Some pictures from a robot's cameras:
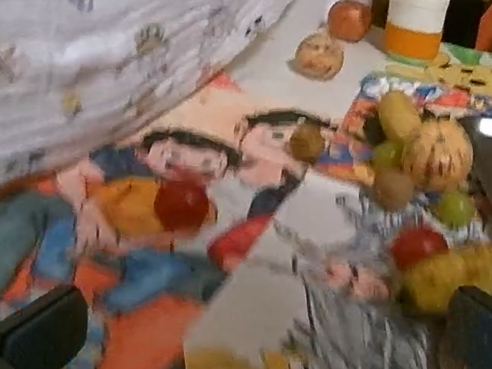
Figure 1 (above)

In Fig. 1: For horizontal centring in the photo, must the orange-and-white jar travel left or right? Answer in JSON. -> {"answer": "left"}
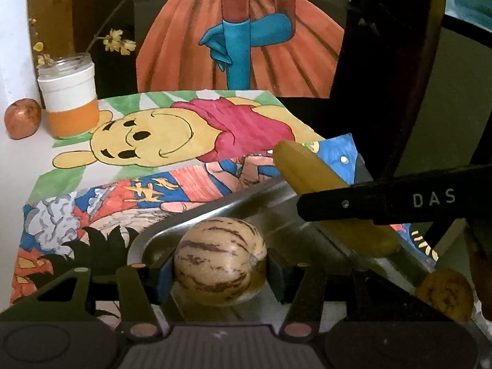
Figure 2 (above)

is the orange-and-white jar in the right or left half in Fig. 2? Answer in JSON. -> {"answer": "left"}
